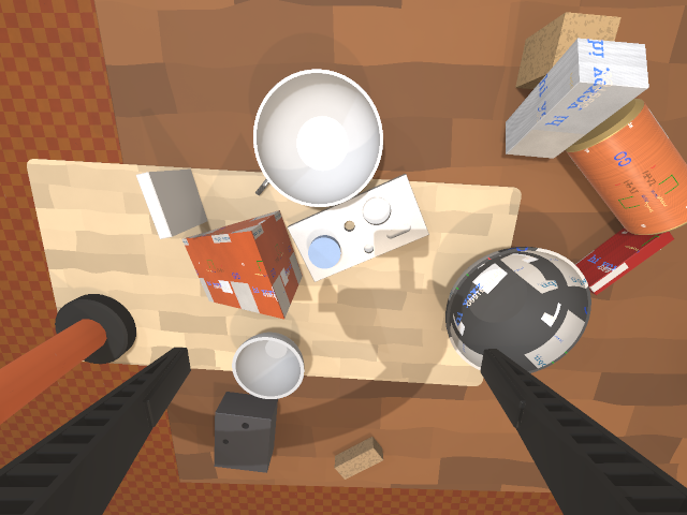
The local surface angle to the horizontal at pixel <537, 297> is 40°.
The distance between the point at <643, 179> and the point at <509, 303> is 6.9 in.
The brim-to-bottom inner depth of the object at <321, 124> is 1.9 in.
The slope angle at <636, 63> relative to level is 27°.
